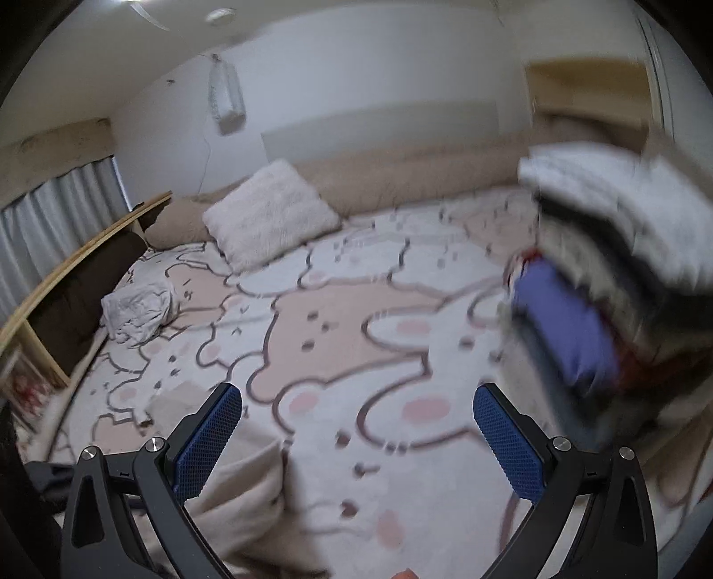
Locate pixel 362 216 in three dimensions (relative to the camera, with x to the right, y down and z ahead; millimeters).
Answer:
(11, -330, 971)

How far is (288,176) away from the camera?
0.870 m

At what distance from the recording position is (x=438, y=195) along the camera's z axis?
943 mm

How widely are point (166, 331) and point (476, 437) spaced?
2.536 feet

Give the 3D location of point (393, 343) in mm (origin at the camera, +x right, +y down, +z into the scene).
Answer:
(58, 62, 460)

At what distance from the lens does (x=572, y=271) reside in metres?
0.193

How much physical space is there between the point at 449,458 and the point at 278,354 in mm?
350

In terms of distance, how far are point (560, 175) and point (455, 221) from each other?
62.8 centimetres

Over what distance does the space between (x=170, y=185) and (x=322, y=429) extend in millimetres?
1439

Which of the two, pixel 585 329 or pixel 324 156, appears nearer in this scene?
pixel 585 329

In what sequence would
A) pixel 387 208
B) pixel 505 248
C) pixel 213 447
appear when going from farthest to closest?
pixel 387 208
pixel 505 248
pixel 213 447

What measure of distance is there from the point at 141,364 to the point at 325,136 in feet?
3.742

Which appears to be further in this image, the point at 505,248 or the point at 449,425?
the point at 505,248

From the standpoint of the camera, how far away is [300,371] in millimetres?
448

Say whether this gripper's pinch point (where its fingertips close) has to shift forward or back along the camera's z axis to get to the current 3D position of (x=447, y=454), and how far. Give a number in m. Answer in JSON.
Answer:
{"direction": "forward", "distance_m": 0.152}

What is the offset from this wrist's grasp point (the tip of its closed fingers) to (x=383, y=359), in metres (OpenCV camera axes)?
(0.039, 0.048, 0.306)

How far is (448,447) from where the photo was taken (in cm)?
28.9

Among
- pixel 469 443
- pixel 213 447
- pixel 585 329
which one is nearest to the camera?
pixel 213 447

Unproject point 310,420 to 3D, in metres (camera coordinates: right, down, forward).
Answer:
(-0.069, 0.162, 0.364)

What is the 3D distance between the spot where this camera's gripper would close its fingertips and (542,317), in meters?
0.225

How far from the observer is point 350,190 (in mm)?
938

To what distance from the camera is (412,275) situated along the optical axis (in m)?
0.608

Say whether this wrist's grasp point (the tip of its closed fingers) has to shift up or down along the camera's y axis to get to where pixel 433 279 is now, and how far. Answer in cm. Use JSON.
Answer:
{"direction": "up", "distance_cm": 9.5}

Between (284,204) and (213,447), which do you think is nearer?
(213,447)

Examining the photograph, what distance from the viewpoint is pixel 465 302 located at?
0.497 metres

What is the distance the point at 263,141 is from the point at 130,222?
0.697 meters

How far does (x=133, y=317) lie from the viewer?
63.7 cm
